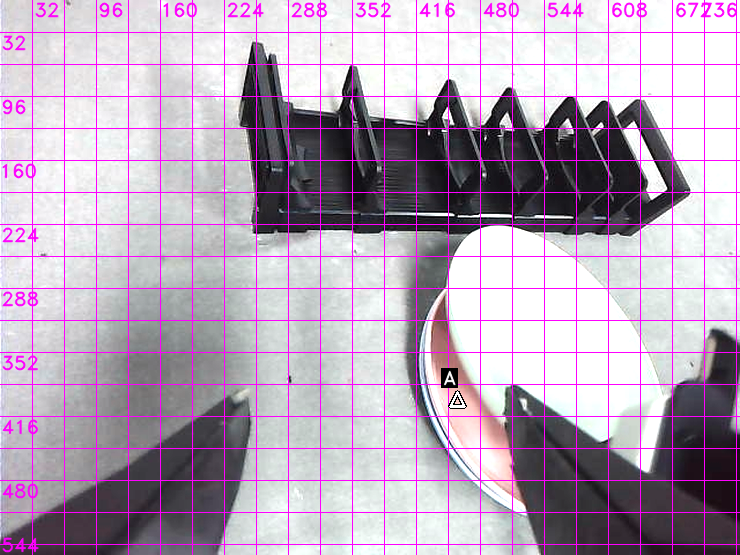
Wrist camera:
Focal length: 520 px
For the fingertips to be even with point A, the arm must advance 22.9 cm.
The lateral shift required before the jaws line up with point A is 5.7 cm right.
